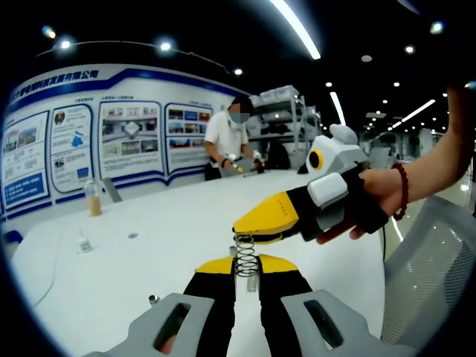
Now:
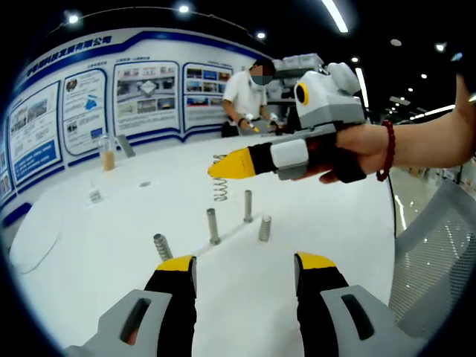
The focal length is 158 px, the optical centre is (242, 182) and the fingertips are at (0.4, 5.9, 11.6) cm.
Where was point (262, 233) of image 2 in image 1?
[251, 284]
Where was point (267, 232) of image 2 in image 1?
[255, 282]
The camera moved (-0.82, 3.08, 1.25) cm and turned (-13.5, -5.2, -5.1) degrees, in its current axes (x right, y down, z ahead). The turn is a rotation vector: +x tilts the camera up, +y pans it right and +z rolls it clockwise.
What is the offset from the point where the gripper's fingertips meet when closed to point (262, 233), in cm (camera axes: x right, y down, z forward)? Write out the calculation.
Match in image 1: (251, 284)
Lens distortion: too large to triangulate
Estimated depth ≈ 23.5 cm
Right of the camera ≈ 3.2 cm
Down from the camera ≈ 7.9 cm
From the fingertips = (right, down, depth) − fingertips = (3.2, 7.9, 23.5) − (0.4, 5.9, 11.6) = (2.8, 2.0, 11.9) cm
Between the fingers? no
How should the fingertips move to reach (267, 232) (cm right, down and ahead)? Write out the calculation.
Match in image 1: (255, 282)
Lens distortion: too large to triangulate
Estimated depth ≈ 23.6 cm
Right of the camera ≈ 3.9 cm
Down from the camera ≈ 7.8 cm
From the fingertips = (right, down, depth) − fingertips = (3.9, 7.8, 23.6) − (0.4, 5.9, 11.6) = (3.5, 1.9, 12.0) cm
Between the fingers? no
